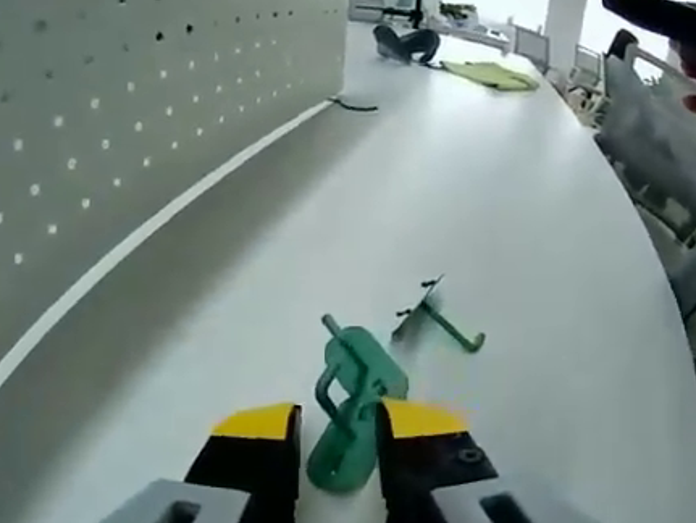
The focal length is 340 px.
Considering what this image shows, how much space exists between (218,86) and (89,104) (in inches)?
4.37

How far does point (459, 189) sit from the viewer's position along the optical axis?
0.28 m

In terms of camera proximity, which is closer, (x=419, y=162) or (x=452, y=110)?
(x=419, y=162)

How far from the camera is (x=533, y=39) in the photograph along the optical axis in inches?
107.66

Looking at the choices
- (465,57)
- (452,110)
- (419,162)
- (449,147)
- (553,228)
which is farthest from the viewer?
(465,57)

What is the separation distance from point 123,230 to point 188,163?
0.07 metres

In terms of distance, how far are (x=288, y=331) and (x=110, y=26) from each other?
0.624ft

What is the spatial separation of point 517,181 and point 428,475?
0.31 meters

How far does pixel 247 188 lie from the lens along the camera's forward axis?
255 millimetres

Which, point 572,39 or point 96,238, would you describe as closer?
point 96,238

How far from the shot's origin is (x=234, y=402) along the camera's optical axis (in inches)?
5.34

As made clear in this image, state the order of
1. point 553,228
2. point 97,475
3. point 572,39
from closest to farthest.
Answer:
point 97,475, point 553,228, point 572,39

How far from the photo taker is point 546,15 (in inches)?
136.90

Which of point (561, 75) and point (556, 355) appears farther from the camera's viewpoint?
point (561, 75)

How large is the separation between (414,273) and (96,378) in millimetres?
187

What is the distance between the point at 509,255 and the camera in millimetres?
222

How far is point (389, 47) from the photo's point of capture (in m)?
0.64

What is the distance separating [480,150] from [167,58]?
0.32m

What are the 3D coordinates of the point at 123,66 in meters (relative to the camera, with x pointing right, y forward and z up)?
(-0.123, 0.135, 0.106)

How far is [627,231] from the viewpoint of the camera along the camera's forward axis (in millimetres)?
267

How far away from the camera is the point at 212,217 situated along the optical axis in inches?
8.89

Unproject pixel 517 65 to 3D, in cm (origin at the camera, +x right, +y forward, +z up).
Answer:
(65.6, 102.4, 73.0)

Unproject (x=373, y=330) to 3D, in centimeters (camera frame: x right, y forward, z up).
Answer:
(1.3, 17.2, -3.5)
